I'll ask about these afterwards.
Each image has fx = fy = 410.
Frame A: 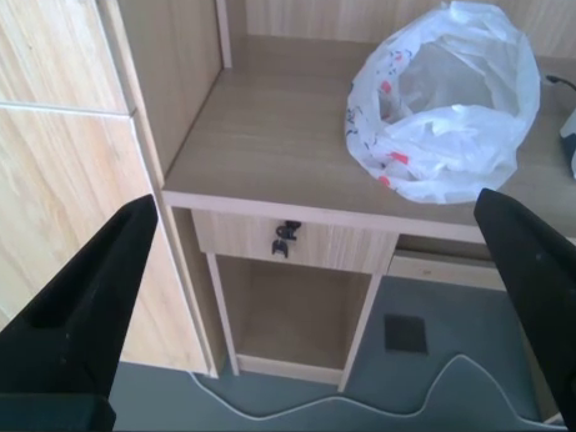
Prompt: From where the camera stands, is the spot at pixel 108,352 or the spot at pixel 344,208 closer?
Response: The spot at pixel 108,352

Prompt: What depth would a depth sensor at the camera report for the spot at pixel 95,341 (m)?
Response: Approximately 0.087 m

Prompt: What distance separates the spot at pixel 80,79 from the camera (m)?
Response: Approximately 0.428 m

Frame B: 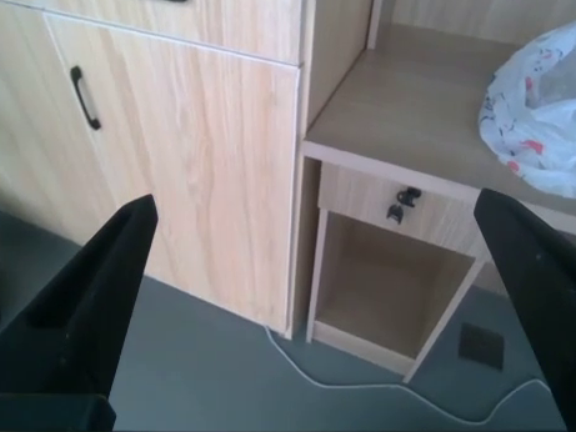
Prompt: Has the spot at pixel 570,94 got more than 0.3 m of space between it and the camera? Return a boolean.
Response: True

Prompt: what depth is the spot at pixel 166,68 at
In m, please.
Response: Approximately 0.617 m

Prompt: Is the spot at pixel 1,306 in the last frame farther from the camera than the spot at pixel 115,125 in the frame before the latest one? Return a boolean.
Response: True

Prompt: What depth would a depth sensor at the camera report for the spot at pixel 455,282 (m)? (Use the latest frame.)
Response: Approximately 0.780 m

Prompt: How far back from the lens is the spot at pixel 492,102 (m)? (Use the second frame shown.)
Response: Approximately 0.600 m

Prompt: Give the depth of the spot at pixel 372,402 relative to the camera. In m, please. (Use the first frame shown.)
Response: Approximately 1.010 m

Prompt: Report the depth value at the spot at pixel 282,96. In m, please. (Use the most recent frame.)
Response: Approximately 0.573 m

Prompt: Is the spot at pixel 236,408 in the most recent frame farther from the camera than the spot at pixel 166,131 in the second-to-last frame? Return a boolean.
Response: True

